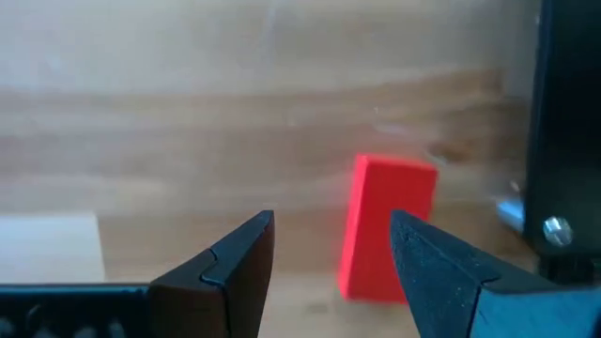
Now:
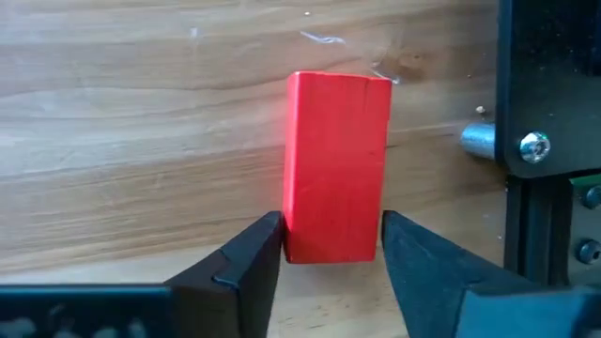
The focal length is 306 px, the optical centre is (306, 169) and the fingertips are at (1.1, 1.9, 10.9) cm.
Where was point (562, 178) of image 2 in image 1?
[586, 257]
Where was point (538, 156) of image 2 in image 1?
[559, 238]
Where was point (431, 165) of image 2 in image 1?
[470, 227]
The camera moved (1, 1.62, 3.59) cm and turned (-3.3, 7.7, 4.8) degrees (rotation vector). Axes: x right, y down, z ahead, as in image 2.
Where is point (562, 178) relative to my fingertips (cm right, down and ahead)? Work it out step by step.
Same point in image 1: (586, 257)
Lens distortion: small
With the camera's turn undone = (586, 257) rotated by (3.3, -7.7, -4.8) degrees = (520, 211)
Disparity in x = 520 - 562 = -42 px
Pixels from centre = 520 - 306 = 214 px
Depth = (focal length * move right - pixels from centre * move ahead) / disparity = (306 * 1 - 214 * 3.59) / (-42) = (306 - 768.26) / (-42) = -462.26 / (-42) = 11.0 cm
Right of the camera = (x - centre x) * depth / focal length = (562 - 306) * 11.0 / 306 = 9.2 cm
Down from the camera = (y - centre y) * depth / focal length = (178 - 169) * 11.0 / 306 = 0.3 cm
Offset = (right, down, depth) - fingertips = (9.2, 0.3, 11.0) - (1.1, 1.9, 10.9) = (8.1, -1.6, 0.1) cm
Between the fingers? no
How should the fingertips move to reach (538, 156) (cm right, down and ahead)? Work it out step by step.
Same point in image 1: (559, 238)
Lens distortion: small
With the camera's turn undone = (559, 238) rotated by (3.3, -7.7, -4.8) degrees = (498, 197)
Disparity in y = 197 - 156 = 41 px
Pixels from centre = 197 - 169 = 28 px
Depth = (focal length * move down - pixels from centre * move ahead) / disparity = (306 * 1.62 - 28 * 3.59) / 41 = (495.72 - 100.52) / 41 = 395.2 / 41 = 9.6 cm
Right of the camera = (x - centre x) * depth / focal length = (538 - 306) * 9.6 / 306 = 7.3 cm
Down from the camera = (y - centre y) * depth / focal length = (156 - 169) * 9.6 / 306 = -0.4 cm
Offset = (right, down, depth) - fingertips = (7.3, -0.4, 9.6) - (1.1, 1.9, 10.9) = (6.2, -2.3, -1.3) cm
Between the fingers? no
